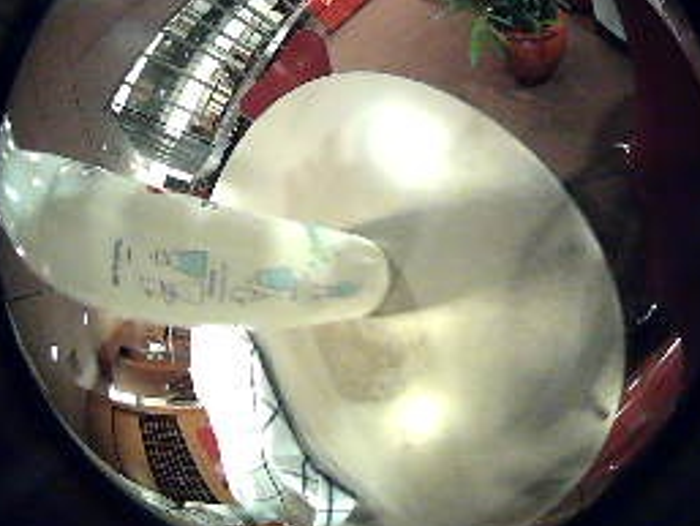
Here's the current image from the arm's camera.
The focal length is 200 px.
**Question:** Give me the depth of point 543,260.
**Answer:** 2.6 inches.

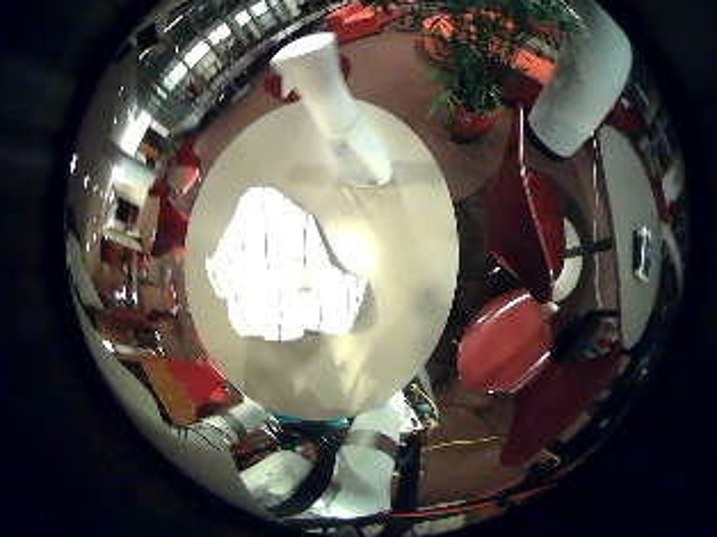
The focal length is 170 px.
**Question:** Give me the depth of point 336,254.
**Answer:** 13.0 inches.

